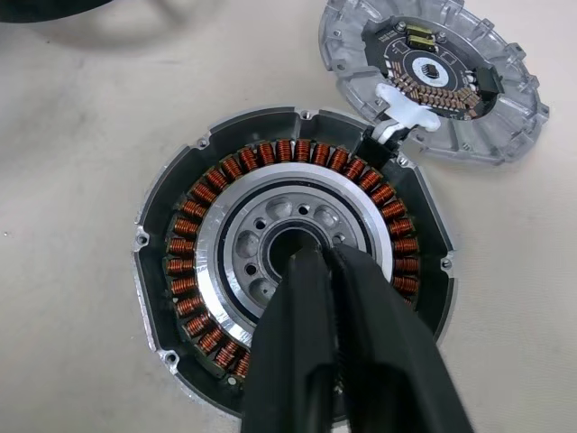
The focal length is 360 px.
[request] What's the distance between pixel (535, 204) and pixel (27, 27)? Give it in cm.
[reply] approximately 22.6 cm
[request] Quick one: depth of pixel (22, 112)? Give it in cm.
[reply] approximately 14.1 cm
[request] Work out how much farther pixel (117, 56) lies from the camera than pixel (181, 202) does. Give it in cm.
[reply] approximately 3.3 cm
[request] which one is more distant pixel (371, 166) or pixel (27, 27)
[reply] pixel (27, 27)
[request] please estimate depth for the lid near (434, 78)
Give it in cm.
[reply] approximately 14.0 cm
